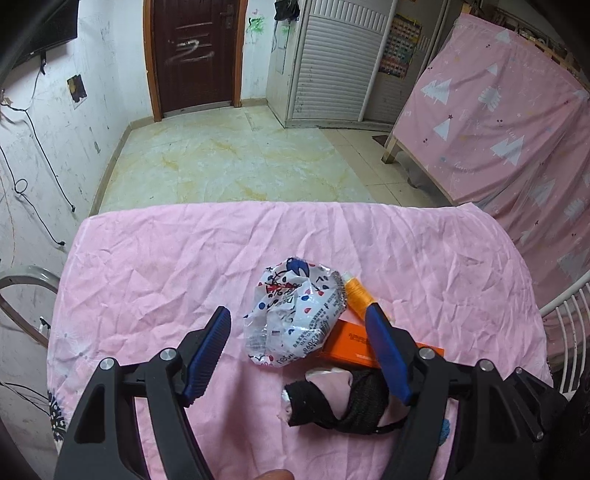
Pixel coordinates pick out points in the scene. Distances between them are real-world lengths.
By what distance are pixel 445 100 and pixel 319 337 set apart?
1.625 meters

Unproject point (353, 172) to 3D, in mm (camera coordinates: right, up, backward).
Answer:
(408, 559, -1516)

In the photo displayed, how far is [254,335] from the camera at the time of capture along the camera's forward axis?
0.424 feet

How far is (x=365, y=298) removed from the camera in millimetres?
149

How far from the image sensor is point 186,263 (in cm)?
15.7

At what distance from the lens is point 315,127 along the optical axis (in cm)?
182.0

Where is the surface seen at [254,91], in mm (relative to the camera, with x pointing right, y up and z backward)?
(-432, 1639, -1882)

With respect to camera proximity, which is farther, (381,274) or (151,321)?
(381,274)

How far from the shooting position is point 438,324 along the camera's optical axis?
0.161 meters

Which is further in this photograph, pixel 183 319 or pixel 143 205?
pixel 143 205

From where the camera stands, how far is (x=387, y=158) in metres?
1.627

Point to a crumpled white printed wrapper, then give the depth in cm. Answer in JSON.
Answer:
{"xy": [295, 314], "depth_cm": 11.6}

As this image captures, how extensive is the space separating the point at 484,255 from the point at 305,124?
1.927 metres

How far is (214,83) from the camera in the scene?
5.432 feet

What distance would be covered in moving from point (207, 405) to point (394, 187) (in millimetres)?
1695

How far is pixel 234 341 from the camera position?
13.5cm

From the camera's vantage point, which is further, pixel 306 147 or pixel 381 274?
pixel 306 147

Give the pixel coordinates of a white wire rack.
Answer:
[568, 325]

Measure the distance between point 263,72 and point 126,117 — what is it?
1.438 metres

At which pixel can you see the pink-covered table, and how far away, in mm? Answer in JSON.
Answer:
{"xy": [148, 266], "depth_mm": 150}
